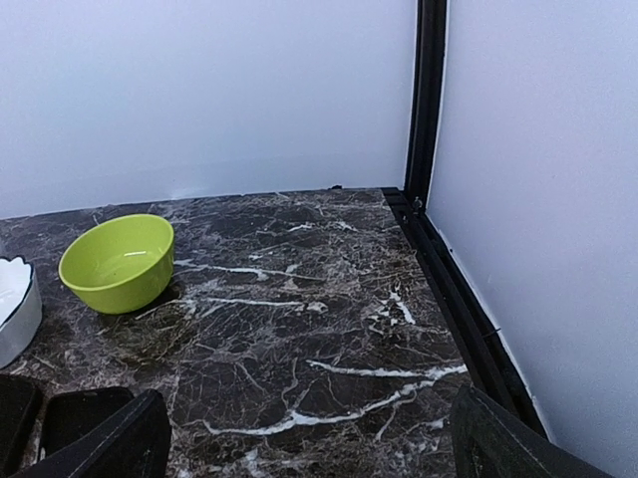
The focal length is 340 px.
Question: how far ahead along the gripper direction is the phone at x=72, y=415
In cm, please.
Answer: roughly 4.3cm

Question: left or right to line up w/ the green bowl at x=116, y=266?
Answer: left

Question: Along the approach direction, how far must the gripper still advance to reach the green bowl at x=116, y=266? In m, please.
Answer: roughly 0.202m

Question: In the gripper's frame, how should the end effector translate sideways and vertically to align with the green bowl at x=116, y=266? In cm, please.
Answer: 19.6cm left, 6.8cm down

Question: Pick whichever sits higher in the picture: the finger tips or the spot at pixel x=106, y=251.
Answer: the spot at pixel x=106, y=251

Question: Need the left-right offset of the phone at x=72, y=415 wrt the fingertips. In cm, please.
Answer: 16.5cm left

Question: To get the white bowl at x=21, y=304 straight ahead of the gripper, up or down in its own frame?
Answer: down

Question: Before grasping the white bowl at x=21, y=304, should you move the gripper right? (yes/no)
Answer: no

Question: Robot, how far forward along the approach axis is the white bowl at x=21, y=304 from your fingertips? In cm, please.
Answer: roughly 10.9cm

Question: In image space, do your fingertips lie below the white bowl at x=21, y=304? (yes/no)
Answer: yes

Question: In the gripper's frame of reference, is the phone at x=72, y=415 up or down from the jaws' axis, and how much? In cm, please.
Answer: 9.9cm down

